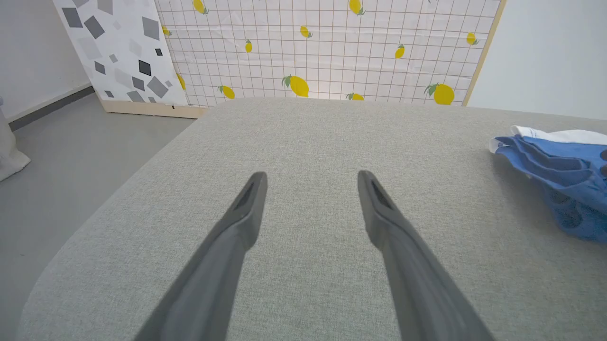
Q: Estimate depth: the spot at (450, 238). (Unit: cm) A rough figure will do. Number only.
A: 22
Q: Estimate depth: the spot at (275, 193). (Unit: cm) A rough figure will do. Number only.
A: 27
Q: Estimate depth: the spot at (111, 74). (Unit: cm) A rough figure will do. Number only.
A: 111
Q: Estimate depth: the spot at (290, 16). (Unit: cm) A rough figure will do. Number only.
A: 83
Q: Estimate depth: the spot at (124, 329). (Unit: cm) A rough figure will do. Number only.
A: 18
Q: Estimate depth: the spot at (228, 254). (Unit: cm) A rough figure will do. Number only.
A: 7
